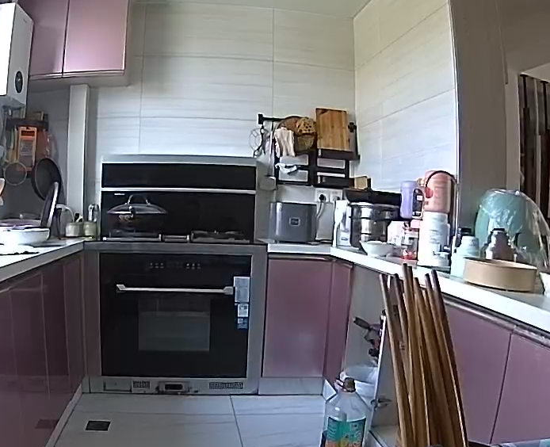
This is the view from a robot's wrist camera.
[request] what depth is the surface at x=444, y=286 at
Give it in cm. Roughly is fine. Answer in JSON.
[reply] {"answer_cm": 132}
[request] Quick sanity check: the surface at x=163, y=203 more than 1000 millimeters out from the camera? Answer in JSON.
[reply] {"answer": true}
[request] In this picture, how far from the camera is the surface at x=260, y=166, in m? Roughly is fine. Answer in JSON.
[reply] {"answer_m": 2.89}
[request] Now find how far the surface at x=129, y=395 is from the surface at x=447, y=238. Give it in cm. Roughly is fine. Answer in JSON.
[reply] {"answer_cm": 168}
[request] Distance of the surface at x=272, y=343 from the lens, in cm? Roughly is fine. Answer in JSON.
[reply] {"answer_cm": 243}
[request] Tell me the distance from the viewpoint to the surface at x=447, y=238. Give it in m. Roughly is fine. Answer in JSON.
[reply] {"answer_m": 1.84}
